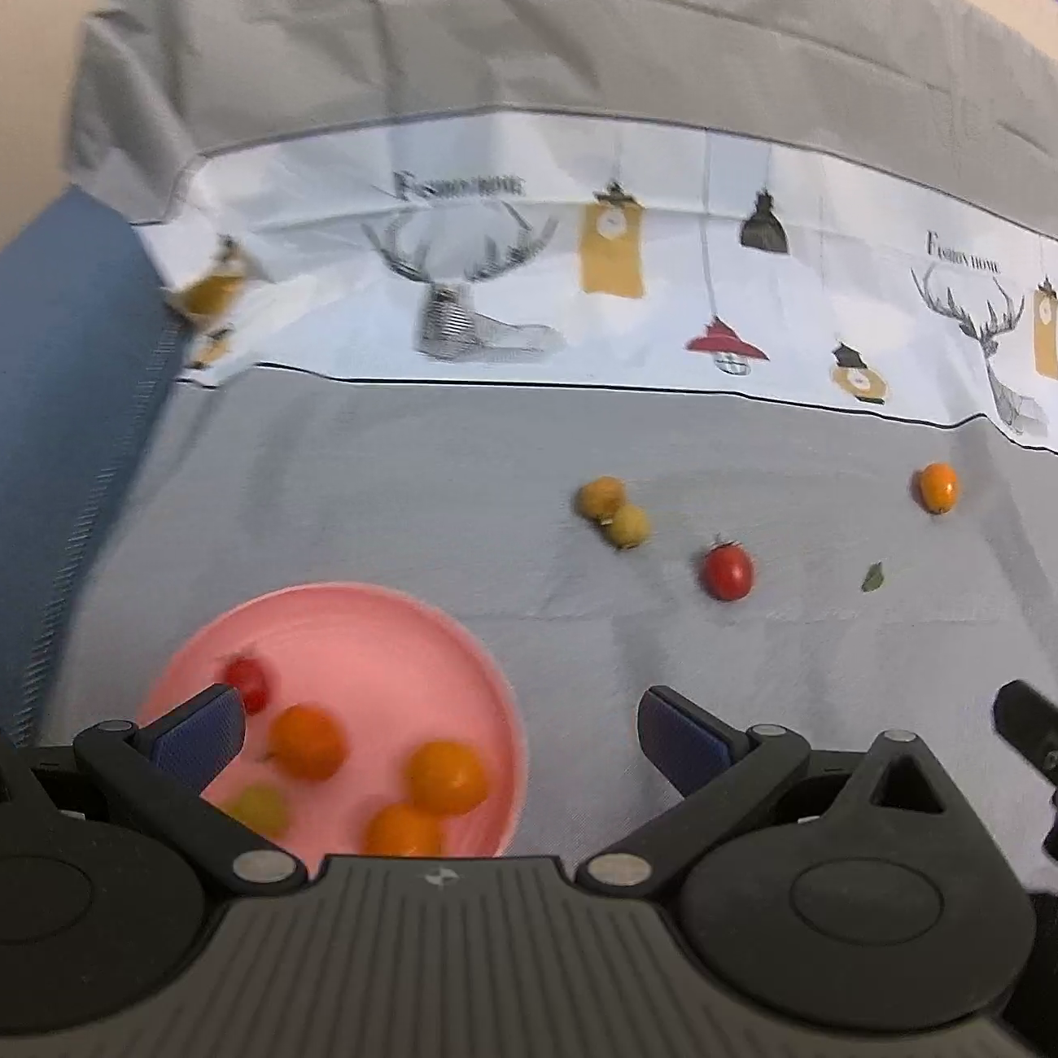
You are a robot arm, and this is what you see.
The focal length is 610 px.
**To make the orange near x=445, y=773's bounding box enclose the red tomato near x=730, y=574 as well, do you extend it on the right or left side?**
right

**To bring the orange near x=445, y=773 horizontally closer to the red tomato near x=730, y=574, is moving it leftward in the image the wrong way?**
yes

